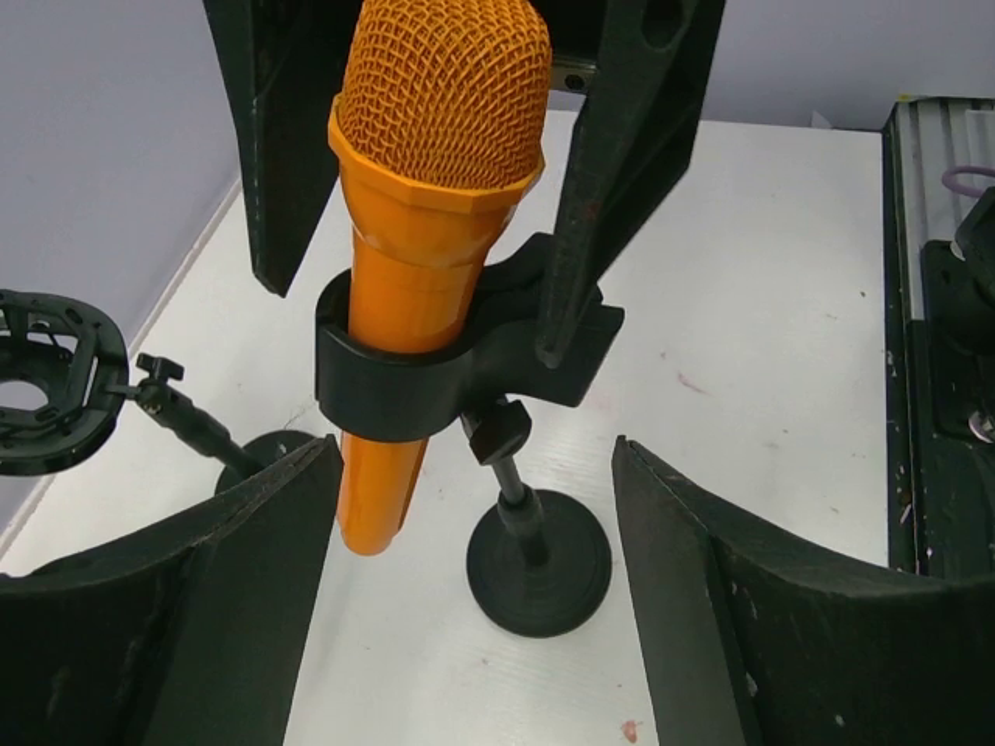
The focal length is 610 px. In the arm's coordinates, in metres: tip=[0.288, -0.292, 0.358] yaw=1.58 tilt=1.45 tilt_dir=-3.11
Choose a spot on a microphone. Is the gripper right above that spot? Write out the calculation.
Microphone: at (437, 120)
Where the gripper would land: (567, 664)
Error right in the picture ≈ 0.004 m
Error up in the picture ≈ 0.042 m
Picture right, in the arm's axes = (cos(yaw), sin(yaw)) = (cos(1.58), sin(1.58)) = (-0.009, 1.000)
Picture up, in the arm's axes = (-sin(yaw), cos(yaw)) = (-1.000, -0.009)
Move = error right · picture right + error up · picture up = 0.004 · (-0.009, 1.000) + 0.042 · (-1.000, -0.009) = (-0.042, 0.004) m
Target = tip + move = (0.288, -0.292) + (-0.042, 0.004) = (0.246, -0.288) m
Length of the move = √((-0.042)² + 0.004²) = 0.042 m
Lined up (within 0.02 m)? 0.042 ≥ 0.02, so no
